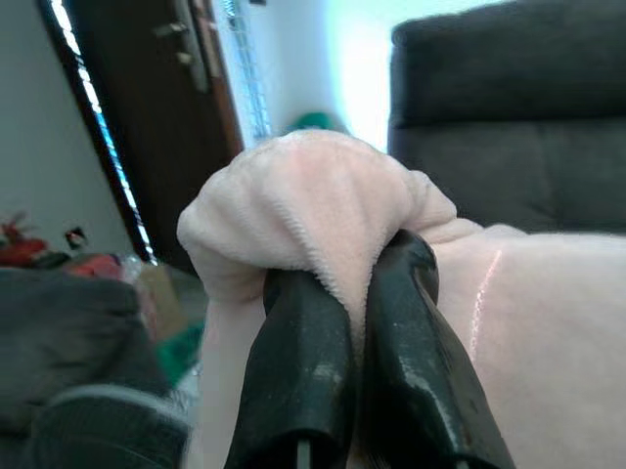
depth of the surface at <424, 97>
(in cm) The camera is 76.8cm from the surface at <424, 97>.
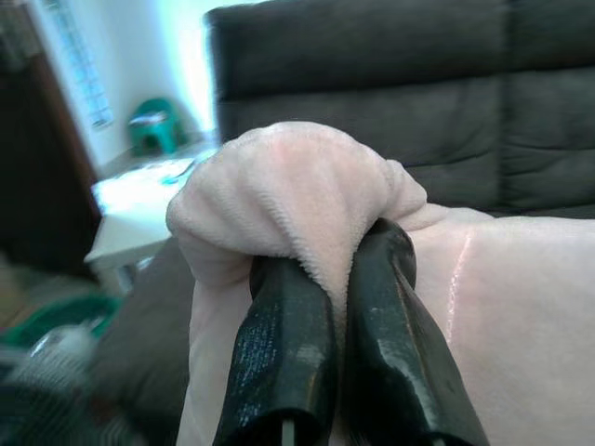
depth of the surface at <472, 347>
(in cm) The camera is 9.0cm from the surface at <472, 347>.
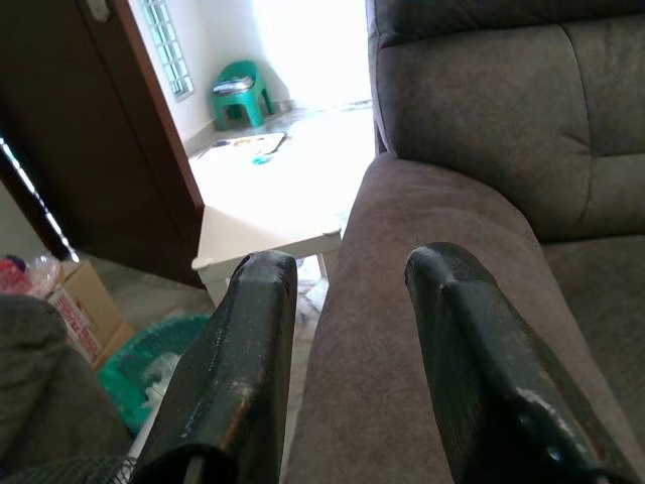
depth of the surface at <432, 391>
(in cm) The camera is 8.9cm from the surface at <432, 391>.
